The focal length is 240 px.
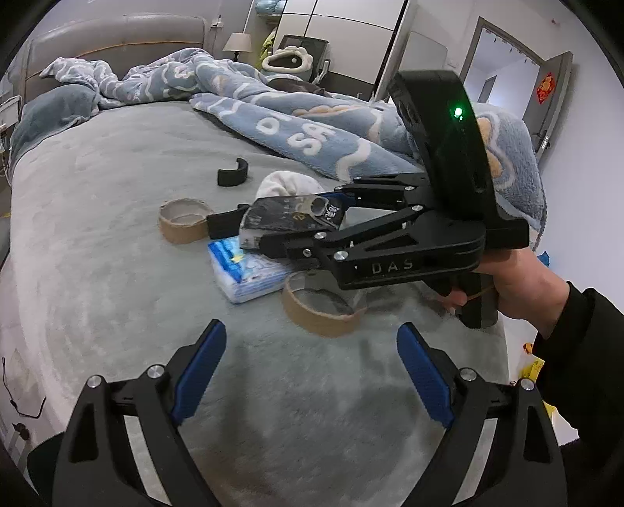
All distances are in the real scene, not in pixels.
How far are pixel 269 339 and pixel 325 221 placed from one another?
0.09 meters

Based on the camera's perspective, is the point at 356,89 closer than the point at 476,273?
No

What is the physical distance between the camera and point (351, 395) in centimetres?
12.5

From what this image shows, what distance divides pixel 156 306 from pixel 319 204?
0.14m

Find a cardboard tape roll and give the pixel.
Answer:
(319, 311)

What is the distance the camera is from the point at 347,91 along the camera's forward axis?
166.7cm

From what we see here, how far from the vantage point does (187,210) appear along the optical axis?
19.5 centimetres

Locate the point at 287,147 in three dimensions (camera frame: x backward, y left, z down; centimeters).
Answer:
(-33.7, 3.5, -16.9)

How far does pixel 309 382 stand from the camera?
12.7 centimetres

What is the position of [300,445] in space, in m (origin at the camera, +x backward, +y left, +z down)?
(-0.098, 0.005, 0.098)

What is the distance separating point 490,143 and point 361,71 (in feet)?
6.41

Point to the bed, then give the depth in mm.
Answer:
(116, 273), 141 mm

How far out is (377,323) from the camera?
0.17m

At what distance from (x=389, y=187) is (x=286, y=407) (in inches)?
6.54

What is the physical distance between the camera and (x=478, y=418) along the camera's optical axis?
0.05 meters

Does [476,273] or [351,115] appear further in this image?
[351,115]

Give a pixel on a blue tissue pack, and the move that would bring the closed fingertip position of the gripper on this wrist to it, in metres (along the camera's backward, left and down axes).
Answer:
(242, 273), offset (-0.026, 0.045, -0.024)

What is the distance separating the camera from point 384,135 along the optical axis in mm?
327

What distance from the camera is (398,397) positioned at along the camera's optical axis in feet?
0.42

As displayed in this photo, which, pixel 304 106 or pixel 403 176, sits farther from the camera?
pixel 304 106
